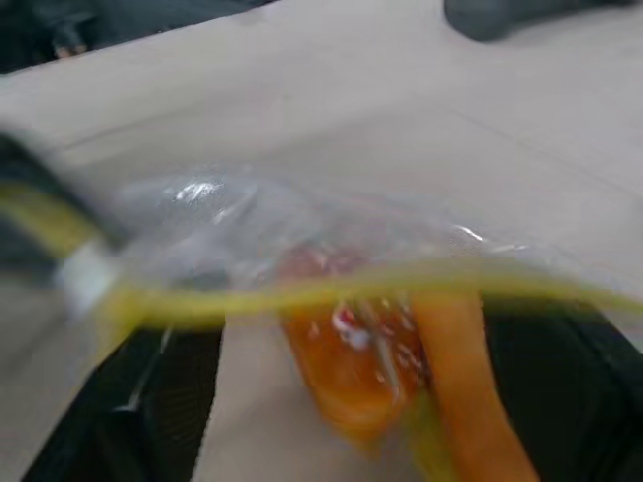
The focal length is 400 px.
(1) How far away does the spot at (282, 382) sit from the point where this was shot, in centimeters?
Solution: 13.8
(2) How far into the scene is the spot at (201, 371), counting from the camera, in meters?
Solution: 0.077
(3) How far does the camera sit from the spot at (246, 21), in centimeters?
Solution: 48.7
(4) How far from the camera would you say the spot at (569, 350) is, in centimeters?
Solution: 6.4
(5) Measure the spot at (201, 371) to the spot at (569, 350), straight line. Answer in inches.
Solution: 2.6
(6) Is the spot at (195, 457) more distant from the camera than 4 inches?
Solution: No.
